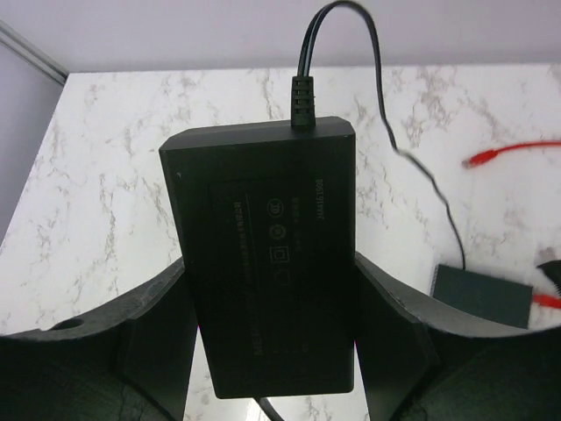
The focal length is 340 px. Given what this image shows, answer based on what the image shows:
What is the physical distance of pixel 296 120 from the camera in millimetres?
113

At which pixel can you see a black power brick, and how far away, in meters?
(264, 202), 0.106 meters

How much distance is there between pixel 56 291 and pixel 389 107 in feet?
2.091

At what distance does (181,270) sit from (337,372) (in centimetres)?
7.0

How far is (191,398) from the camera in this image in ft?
1.555

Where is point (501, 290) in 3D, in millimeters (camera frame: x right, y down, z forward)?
(251, 89, 382)

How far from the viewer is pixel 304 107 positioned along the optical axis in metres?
0.113

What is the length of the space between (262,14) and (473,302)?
1.554 ft

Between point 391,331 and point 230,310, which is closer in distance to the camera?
point 391,331

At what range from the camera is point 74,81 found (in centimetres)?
74.9

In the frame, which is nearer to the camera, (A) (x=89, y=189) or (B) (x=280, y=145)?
(B) (x=280, y=145)

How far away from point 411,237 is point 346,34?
1.010 feet

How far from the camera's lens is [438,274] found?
1.335 feet

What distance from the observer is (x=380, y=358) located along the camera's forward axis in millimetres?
99

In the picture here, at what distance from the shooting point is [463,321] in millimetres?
74

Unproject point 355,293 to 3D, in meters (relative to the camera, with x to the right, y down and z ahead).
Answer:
(0.028, 0.030, 0.126)

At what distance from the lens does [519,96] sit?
461 mm

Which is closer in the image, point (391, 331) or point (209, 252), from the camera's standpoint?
point (391, 331)
